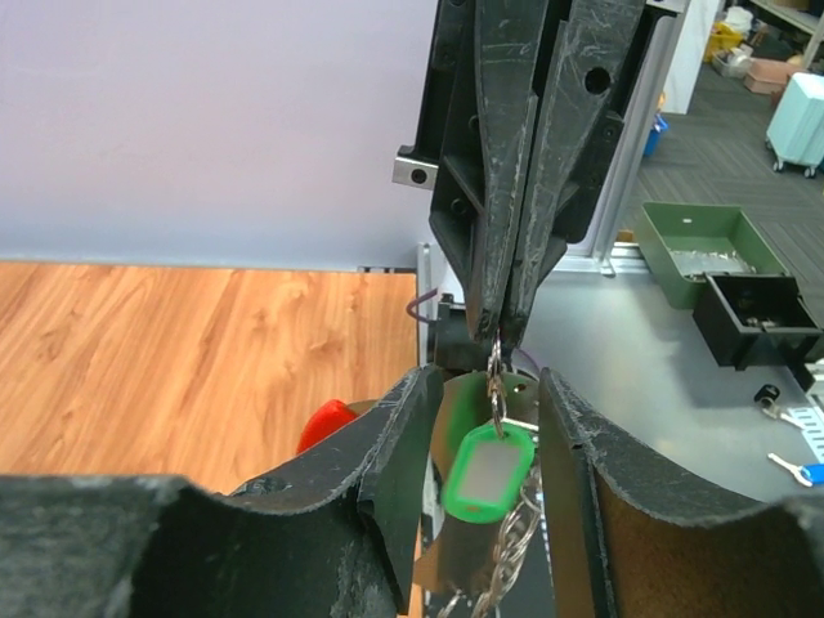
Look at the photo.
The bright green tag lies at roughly sixteen centimetres from the camera.
